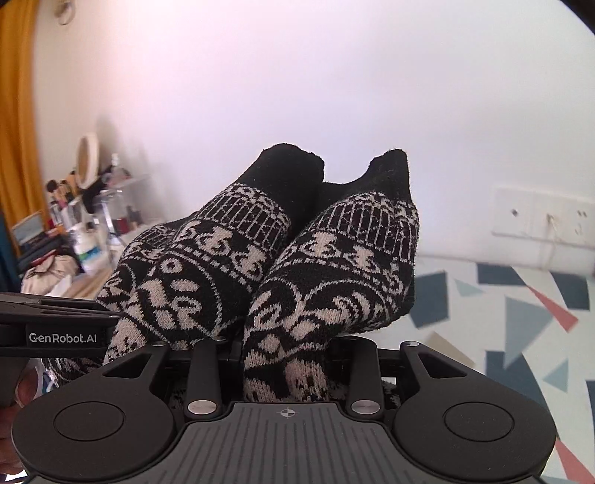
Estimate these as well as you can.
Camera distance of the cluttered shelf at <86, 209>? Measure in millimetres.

That's 715 millimetres.

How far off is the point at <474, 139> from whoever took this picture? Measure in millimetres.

It's 362 millimetres away.

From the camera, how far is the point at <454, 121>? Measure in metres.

Around 0.365 metres.

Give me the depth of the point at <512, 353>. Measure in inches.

Maybe 10.4 inches.

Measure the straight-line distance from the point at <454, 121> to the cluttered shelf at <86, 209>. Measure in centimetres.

I get 98.3 centimetres.

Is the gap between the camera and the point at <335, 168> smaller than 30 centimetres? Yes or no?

No

